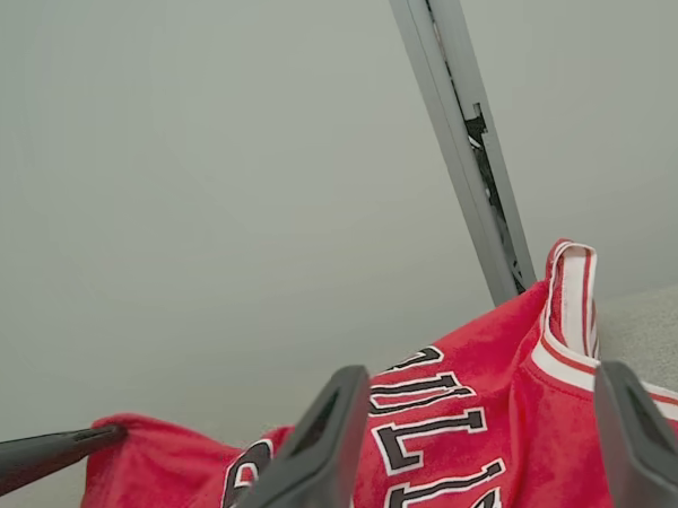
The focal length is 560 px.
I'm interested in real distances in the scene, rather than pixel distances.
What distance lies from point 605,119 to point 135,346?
2.381 feet

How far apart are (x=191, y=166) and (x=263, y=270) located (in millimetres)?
152

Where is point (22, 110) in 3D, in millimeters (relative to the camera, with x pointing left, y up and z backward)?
(374, 169, -803)

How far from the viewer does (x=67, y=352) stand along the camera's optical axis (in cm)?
94.3

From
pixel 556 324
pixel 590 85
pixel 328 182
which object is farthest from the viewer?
pixel 328 182

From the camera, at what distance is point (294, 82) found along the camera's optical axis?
69.3 cm

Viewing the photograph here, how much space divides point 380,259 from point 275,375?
25.5cm

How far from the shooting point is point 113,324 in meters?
0.898

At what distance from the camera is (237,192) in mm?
763

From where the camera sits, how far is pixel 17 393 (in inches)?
39.64

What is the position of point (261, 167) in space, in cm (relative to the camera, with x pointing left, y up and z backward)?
(8.9, 10.3, -74.3)

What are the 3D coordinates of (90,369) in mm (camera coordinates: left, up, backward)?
(372, -181, -945)

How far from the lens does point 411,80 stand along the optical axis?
65.3 cm

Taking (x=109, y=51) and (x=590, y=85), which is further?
(x=109, y=51)

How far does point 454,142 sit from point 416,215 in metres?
0.100

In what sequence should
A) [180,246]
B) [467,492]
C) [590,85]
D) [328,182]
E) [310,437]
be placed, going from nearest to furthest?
1. [310,437]
2. [467,492]
3. [590,85]
4. [328,182]
5. [180,246]

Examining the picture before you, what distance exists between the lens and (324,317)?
31.41 inches

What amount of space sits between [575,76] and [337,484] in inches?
24.67

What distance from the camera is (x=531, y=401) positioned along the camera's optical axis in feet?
0.831

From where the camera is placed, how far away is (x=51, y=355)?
37.52 inches

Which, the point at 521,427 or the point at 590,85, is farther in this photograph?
the point at 590,85

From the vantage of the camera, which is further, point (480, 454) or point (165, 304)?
point (165, 304)

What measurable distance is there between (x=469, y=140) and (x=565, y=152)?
0.115 m
